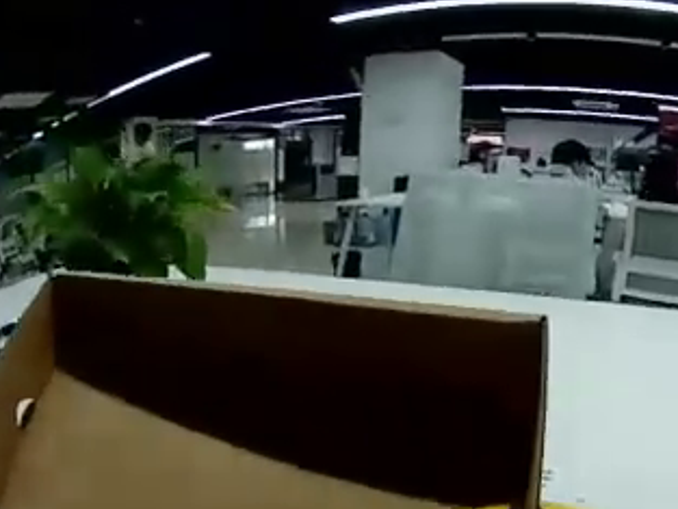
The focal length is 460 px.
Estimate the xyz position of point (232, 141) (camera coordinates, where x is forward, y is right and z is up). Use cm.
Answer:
(589.2, -149.4, 147.0)

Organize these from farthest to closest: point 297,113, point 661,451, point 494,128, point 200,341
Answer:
point 297,113 → point 494,128 → point 661,451 → point 200,341

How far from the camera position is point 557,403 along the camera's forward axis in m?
0.459

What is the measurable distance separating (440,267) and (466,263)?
0.064 metres

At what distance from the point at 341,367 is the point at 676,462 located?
374 millimetres

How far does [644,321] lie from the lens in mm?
684

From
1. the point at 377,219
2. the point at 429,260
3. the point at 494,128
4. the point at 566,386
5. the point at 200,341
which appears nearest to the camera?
the point at 200,341

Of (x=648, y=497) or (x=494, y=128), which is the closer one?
(x=648, y=497)

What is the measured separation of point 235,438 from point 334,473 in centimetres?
5.9

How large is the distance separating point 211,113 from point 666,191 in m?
5.437

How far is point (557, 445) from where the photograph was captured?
1.253 ft

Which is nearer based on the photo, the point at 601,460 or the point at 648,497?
the point at 648,497

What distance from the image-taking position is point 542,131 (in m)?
4.838

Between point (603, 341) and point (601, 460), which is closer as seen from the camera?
point (601, 460)

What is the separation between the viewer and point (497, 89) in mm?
4919

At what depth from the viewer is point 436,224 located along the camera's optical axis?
1.066m

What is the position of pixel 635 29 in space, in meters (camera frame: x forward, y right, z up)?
(3.645, 2.824, 2.521)

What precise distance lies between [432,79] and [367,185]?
5.107 ft

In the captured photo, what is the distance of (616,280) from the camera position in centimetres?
202.3

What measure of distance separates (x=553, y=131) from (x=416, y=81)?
180.9cm

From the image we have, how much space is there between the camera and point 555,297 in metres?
0.895

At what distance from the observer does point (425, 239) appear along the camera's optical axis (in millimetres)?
1076

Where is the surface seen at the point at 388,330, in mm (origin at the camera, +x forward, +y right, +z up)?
(147, 16, -24)
